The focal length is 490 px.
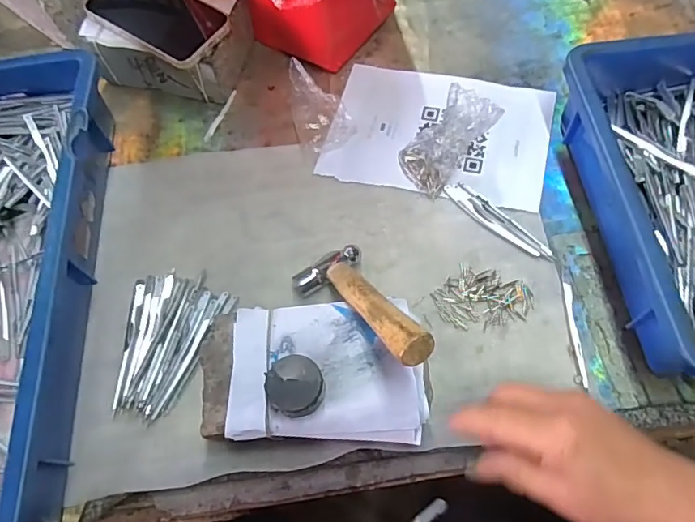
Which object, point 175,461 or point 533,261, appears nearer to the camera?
point 175,461

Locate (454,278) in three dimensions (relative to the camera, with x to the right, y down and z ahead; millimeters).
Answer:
(91, 15, 419)

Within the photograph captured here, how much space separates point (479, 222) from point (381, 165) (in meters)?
0.106

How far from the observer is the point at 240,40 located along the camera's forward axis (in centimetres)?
50.7

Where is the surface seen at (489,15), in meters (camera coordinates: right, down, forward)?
(0.158, -0.273, 0.549)

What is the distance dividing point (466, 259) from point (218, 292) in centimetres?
21.6

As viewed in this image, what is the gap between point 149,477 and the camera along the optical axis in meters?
0.355

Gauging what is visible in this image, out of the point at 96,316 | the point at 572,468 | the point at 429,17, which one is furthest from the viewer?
the point at 429,17

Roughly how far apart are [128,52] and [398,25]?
0.280 m

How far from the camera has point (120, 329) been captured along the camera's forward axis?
408 mm

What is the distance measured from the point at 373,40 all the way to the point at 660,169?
0.310 metres

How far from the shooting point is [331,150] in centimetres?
47.8

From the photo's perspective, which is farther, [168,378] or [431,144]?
[431,144]

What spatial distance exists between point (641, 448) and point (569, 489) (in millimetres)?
43

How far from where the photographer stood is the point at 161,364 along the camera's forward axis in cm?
39.1

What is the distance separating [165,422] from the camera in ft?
1.254

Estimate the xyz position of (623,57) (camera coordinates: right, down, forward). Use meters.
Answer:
(0.254, -0.187, 0.453)

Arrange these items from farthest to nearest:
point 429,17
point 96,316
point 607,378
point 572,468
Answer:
1. point 429,17
2. point 96,316
3. point 607,378
4. point 572,468

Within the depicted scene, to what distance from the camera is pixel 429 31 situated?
53.8cm

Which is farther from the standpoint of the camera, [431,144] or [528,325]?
[431,144]

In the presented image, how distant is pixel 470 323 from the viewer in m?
0.403

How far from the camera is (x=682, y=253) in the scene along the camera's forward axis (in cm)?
37.1

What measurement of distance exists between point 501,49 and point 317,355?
15.28 inches
